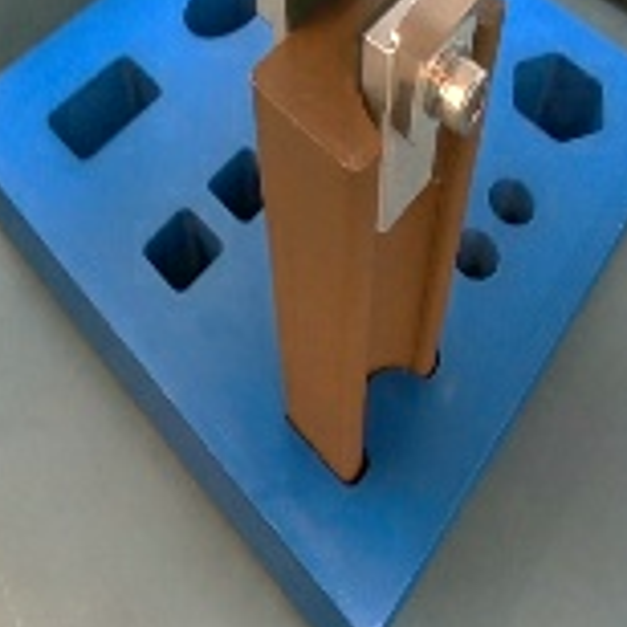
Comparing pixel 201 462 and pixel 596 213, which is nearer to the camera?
pixel 201 462

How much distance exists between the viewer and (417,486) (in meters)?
0.203

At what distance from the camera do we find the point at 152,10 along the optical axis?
293 millimetres

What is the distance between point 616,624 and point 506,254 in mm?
111

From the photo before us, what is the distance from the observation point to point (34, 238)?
24.4cm

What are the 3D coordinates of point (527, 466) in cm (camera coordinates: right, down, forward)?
(8.7, 4.7, 26.0)

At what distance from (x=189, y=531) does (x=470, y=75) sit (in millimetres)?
181

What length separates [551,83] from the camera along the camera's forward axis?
0.305 meters

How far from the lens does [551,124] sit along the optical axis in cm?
31.6

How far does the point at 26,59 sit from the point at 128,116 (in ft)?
0.154

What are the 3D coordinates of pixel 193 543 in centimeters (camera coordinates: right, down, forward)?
(-4.6, 6.6, 24.4)

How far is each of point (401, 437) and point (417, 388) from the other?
1.5 centimetres

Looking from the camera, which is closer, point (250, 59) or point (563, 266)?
point (563, 266)

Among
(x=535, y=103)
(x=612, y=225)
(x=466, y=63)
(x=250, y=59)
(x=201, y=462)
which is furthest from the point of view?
(x=535, y=103)

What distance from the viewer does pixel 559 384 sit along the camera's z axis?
27.5 cm

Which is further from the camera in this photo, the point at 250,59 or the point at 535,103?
the point at 535,103

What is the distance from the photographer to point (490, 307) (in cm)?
23.1

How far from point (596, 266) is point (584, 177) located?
0.034 meters

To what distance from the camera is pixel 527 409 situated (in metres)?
0.270

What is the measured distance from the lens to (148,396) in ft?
0.784

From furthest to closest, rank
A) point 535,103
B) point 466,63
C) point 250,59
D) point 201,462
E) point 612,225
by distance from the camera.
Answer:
point 535,103
point 250,59
point 612,225
point 201,462
point 466,63

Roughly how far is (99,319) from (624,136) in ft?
0.730

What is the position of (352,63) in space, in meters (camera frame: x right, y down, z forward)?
(0.008, -0.037, 0.124)
